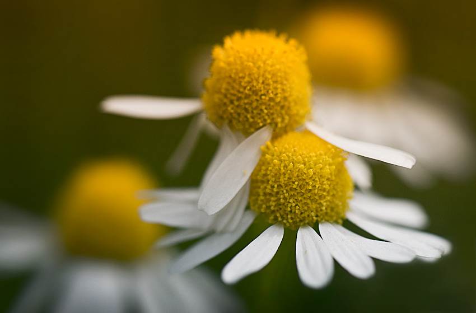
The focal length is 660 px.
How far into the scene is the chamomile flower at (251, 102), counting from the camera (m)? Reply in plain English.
The depth of the chamomile flower at (251, 102) is 0.043 m.
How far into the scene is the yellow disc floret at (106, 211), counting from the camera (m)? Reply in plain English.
The depth of the yellow disc floret at (106, 211) is 0.059 m.
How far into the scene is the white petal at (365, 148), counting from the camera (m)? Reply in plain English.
The depth of the white petal at (365, 148) is 0.042 m.
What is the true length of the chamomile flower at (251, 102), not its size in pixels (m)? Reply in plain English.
The object referred to as the chamomile flower at (251, 102) is roughly 0.021 m long.
